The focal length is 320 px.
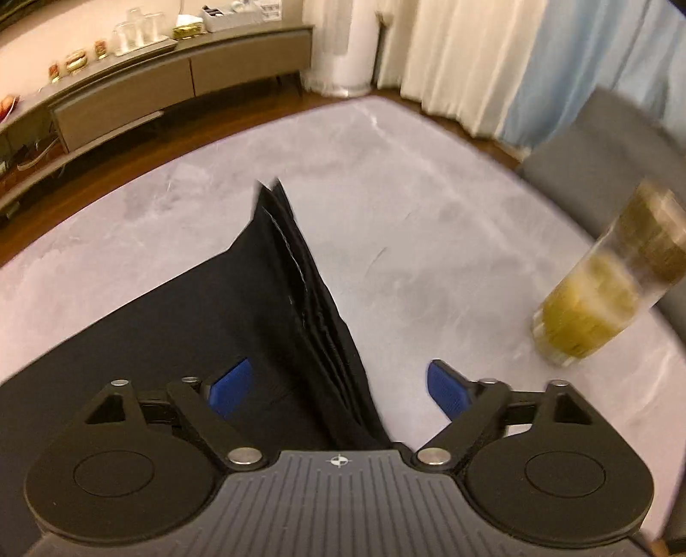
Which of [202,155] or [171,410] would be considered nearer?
[171,410]

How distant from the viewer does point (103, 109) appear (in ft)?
2.71

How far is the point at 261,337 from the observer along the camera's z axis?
0.720 feet

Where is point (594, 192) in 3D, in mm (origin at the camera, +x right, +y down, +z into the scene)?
(594, -216, 539)

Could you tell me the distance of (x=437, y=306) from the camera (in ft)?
0.83

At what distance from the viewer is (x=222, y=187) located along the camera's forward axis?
1.035 feet

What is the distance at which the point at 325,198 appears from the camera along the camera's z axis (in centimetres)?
31.6

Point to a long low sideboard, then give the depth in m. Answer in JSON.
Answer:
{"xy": [172, 82], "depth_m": 0.955}

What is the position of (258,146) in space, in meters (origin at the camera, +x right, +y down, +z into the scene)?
(-0.098, -0.172, 0.362)

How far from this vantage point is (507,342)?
0.774 feet

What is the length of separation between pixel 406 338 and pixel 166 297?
0.638ft

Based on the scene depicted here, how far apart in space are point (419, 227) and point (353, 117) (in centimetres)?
23.5

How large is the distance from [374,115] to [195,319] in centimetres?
39.4

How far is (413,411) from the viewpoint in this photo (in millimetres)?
205

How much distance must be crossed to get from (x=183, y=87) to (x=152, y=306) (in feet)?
4.04

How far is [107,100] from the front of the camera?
81.6 cm

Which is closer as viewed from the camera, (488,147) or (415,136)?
(415,136)

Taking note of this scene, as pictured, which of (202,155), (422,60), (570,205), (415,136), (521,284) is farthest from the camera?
(422,60)
